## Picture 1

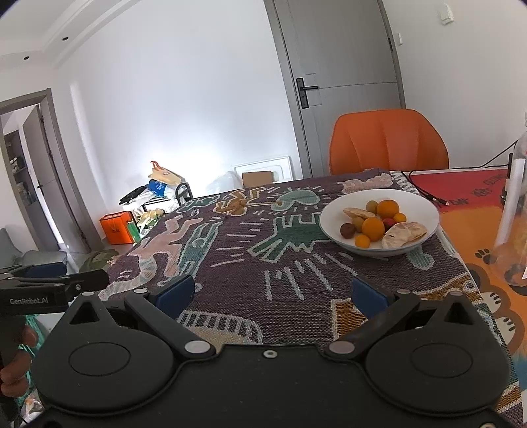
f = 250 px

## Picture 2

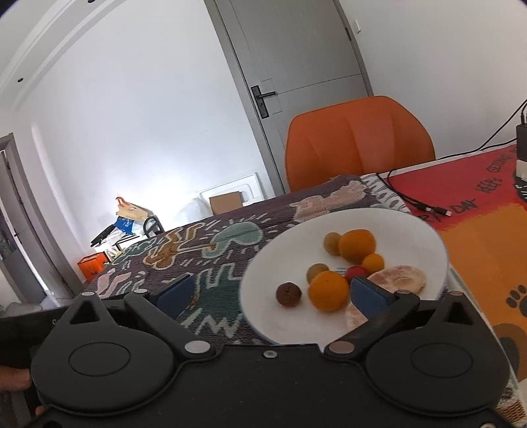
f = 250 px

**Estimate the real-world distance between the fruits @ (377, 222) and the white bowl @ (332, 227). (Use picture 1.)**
7.6 centimeters

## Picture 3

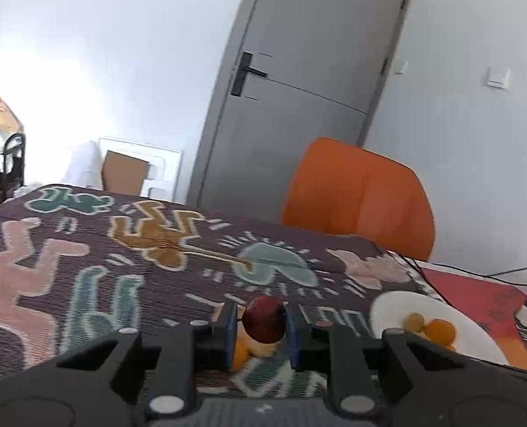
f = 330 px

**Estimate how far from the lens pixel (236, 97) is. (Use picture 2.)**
152.9 centimeters

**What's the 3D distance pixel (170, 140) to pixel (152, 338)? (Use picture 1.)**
220.0 centimeters

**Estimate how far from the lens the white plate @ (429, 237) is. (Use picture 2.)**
20.8 centimeters

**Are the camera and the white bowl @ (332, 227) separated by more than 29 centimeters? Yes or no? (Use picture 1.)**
yes

